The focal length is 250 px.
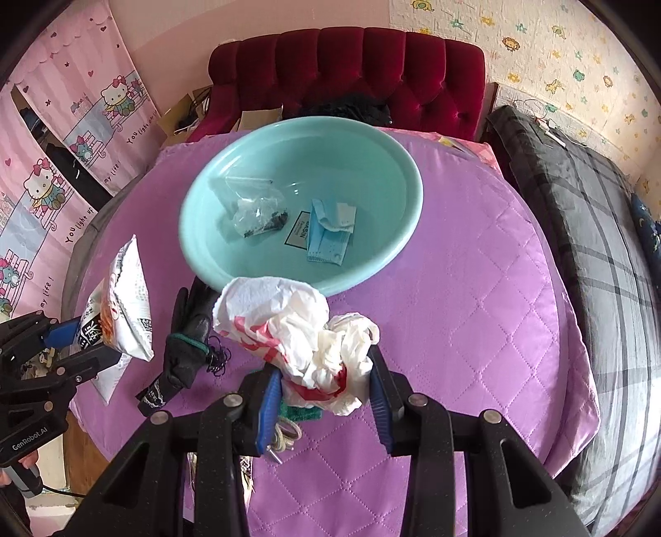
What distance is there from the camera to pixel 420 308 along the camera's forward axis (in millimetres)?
270

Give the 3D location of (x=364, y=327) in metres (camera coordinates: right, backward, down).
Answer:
(0.017, -0.107, 0.017)

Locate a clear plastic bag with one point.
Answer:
(258, 216)

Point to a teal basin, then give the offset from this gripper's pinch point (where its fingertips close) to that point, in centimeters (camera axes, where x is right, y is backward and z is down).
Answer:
(397,173), offset (7.9, -12.8, -16.4)

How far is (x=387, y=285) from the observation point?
288mm

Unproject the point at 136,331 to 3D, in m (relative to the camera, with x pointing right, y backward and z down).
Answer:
(-0.091, -0.096, 0.021)

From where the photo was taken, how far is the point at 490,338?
0.241 meters

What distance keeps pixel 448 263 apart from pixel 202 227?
29.5 cm

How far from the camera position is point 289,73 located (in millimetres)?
786

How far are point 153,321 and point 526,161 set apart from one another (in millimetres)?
1229

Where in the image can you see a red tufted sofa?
[351,65]

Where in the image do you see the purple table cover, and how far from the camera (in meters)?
(475,310), 0.257 meters

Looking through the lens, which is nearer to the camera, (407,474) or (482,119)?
(407,474)

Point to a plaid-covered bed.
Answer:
(599, 231)

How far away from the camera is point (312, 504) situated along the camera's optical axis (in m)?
0.199

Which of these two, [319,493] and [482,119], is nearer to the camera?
[319,493]

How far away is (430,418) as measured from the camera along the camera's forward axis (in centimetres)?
6.7

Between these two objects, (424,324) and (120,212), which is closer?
(424,324)

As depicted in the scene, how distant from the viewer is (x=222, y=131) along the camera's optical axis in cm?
87.0

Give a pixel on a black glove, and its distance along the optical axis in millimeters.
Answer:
[190, 331], 254 millimeters

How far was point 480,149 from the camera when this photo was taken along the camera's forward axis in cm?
40.1

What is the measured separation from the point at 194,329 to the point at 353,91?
1.054 metres

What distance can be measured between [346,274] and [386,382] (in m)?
0.118
